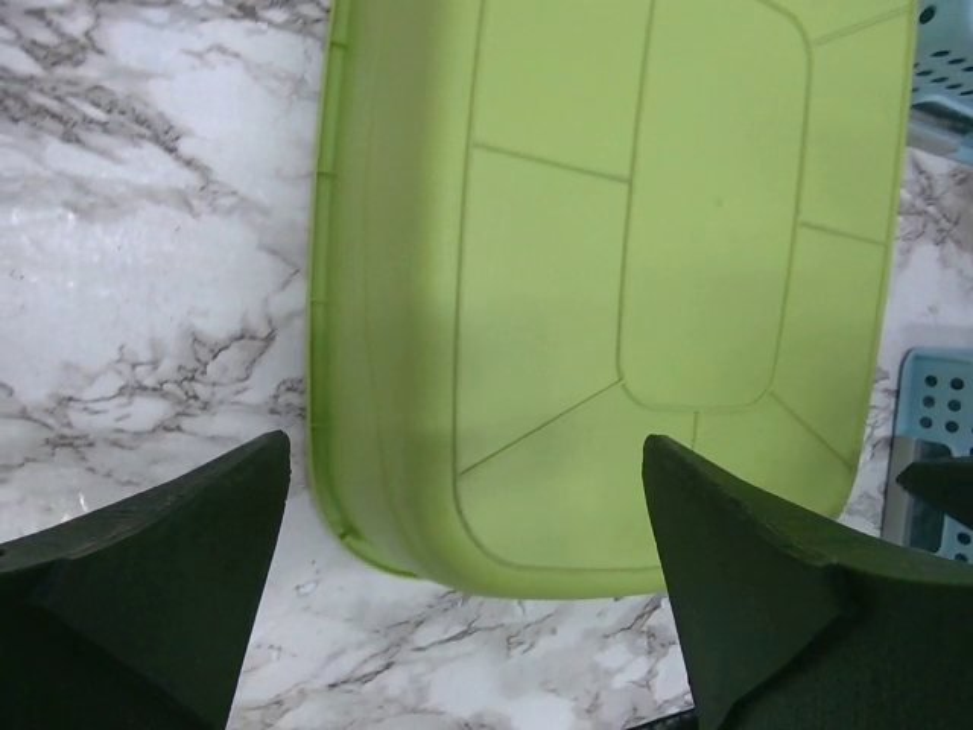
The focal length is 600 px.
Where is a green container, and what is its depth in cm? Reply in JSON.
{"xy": [605, 216], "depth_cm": 21.0}
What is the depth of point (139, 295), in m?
0.219
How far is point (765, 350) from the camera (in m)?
0.251
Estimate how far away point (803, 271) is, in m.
0.256
